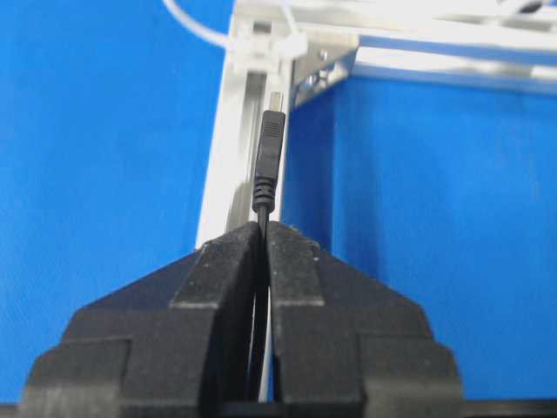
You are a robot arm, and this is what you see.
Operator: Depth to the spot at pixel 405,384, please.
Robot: 68mm.
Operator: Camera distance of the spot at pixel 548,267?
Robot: 207mm.
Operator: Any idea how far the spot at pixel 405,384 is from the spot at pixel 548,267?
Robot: 163mm.
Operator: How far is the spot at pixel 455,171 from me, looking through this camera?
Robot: 229mm.
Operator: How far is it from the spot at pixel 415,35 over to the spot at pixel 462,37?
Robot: 19mm.
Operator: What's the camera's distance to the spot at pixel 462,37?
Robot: 232mm.
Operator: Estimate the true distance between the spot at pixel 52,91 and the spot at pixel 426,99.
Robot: 163mm.
